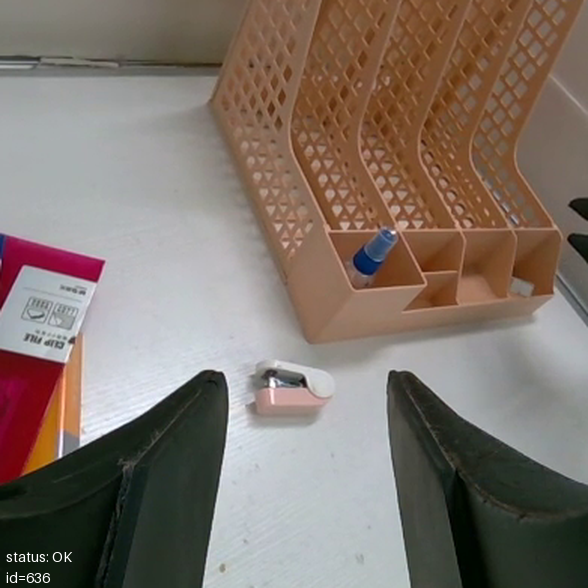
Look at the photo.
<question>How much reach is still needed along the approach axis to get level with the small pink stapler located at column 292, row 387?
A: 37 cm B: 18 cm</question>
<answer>B</answer>
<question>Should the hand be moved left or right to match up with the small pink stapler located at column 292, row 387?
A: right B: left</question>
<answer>B</answer>
